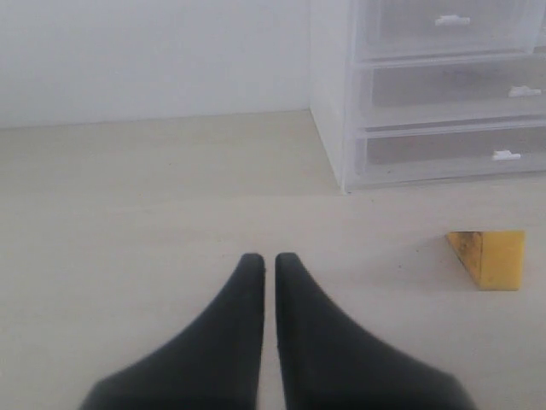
distance, fingertips to the sponge at [490, 258]: 11.0 in
